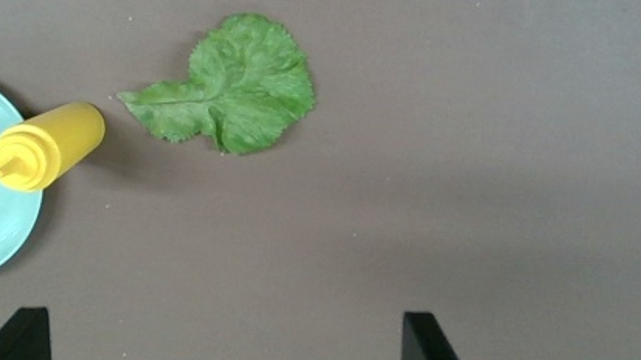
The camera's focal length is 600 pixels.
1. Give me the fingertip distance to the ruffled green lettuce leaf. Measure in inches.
15.1
